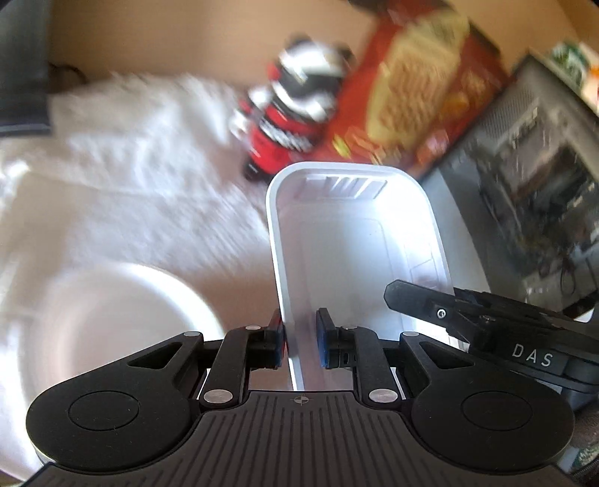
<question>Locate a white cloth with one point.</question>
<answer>(150, 180)</answer>
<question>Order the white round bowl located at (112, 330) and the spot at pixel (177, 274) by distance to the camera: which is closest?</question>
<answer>the white round bowl located at (112, 330)</answer>
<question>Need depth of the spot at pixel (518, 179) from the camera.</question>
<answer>roughly 31.9 cm</answer>
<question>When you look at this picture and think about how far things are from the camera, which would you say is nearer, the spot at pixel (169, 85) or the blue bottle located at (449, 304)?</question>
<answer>no blue bottle in this image</answer>
